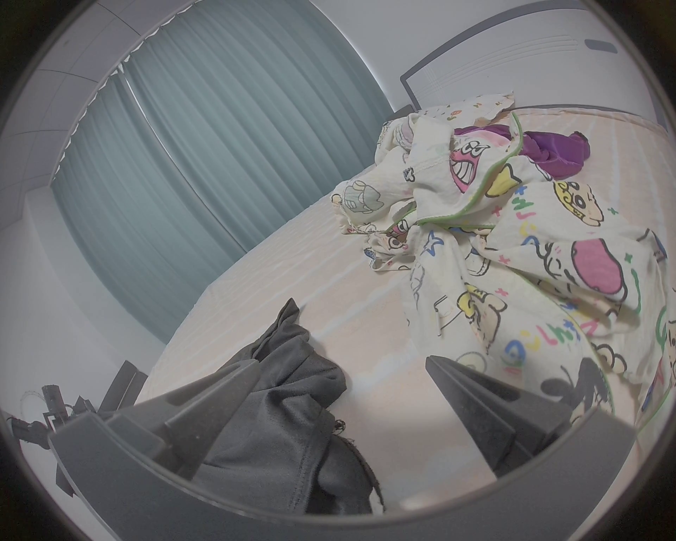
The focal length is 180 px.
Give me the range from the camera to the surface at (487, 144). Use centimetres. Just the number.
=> 8.5
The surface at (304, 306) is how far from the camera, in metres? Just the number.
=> 0.250
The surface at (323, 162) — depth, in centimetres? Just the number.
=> 128.1
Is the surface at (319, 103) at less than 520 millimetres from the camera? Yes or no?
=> no
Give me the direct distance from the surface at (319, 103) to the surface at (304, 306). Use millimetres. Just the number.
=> 1558
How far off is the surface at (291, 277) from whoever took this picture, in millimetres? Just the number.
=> 357
